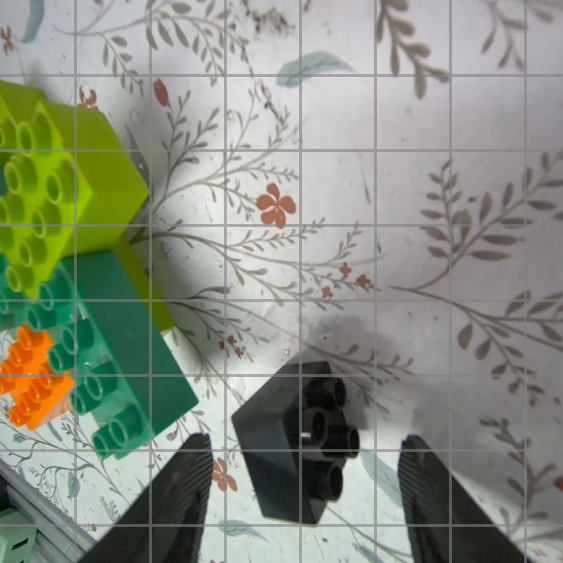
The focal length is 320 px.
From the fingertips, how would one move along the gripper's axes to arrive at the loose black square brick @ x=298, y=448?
Left 2 millimetres, up 13 millimetres, back 7 millimetres.
